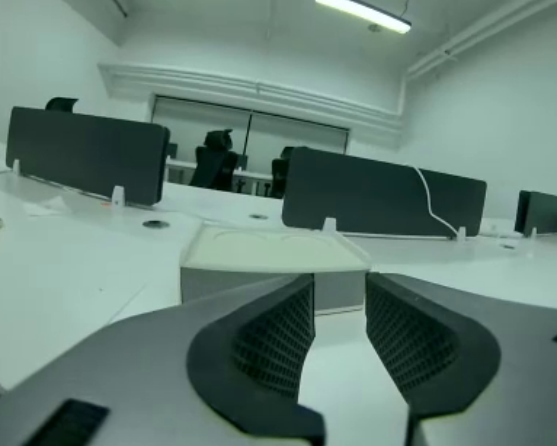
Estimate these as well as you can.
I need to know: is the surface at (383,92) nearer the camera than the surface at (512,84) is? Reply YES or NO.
NO.
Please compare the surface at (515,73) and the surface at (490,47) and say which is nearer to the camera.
surface at (515,73)
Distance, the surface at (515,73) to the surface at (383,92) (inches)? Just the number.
79.2
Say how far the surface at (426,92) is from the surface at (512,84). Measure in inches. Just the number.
55.8
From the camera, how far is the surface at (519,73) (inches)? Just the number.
37.3
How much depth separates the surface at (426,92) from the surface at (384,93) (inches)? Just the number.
16.9
